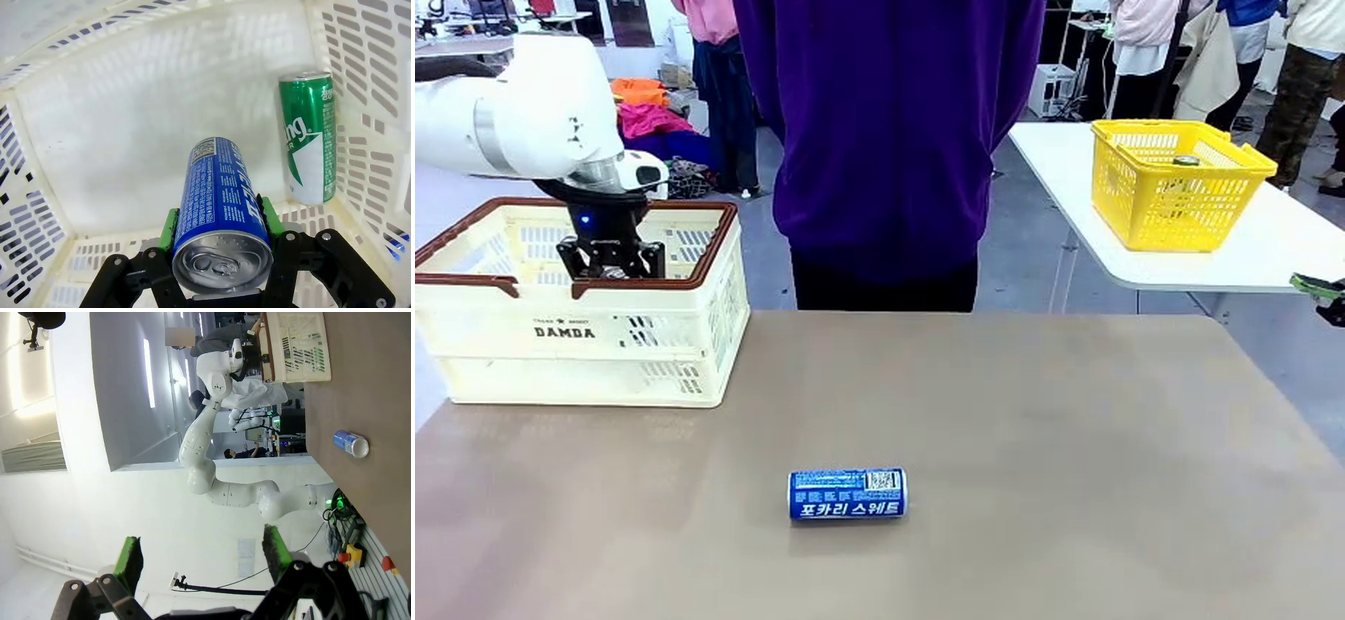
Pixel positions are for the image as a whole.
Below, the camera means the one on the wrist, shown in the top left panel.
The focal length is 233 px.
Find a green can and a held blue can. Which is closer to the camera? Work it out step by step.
Green can: pixel (309, 137), depth: about 19.7 cm
Held blue can: pixel (218, 186), depth: about 13.5 cm
Compare the depths: 13.5 < 19.7
Closer to the camera: held blue can
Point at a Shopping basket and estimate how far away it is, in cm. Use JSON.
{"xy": [129, 96], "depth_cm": 22.7}
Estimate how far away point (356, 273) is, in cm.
7.4
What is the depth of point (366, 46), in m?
0.13
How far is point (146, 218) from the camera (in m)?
0.29
